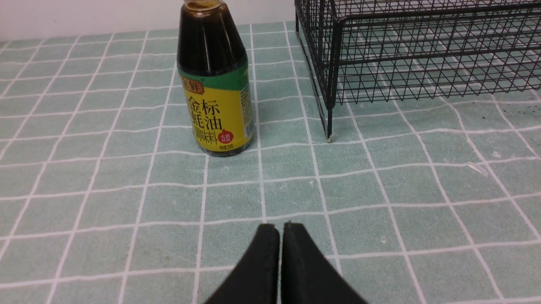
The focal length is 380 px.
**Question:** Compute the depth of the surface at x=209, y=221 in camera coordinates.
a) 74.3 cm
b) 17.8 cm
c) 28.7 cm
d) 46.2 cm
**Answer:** c

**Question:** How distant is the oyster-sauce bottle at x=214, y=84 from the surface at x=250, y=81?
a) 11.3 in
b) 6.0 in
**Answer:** b

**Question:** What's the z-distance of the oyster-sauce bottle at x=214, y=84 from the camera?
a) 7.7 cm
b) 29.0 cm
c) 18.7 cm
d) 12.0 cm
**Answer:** b

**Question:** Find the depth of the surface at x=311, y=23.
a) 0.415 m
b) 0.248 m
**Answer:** a

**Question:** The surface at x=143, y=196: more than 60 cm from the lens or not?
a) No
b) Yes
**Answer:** a

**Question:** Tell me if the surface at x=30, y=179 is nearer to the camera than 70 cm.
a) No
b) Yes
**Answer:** b

